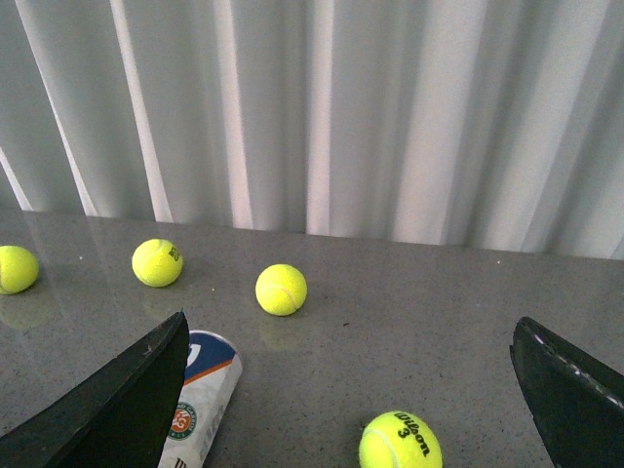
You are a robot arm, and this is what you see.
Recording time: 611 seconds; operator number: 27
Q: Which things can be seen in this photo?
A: Four tennis balls, a tennis ball can, a dark surface, a grey curtain and two black gripper fingers are in view.
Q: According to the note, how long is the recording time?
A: The recording time is 611 seconds.
Q: Please report the distance between the lens and the tennis can at <203, 398>. Measure in m. A rough figure will do. Number only.
A: 0.33
Q: Which is farther out, the spot at <19, 370> or the spot at <330, 225>?
A: spot at <330, 225>
Q: Guess how far the spot at <30, 366> is from the lens. Measure in m. A rough figure will do. Number only.
A: 0.44
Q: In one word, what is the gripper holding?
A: Nothing
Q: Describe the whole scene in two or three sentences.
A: Four yellow-green tennis balls are spread out on a dark grey surface, with a mostly white tennis ball can lying partly behind the left gripper finger. A pale grey curtain hangs in the background. Two black gripper fingers reach in from the left and right edges.
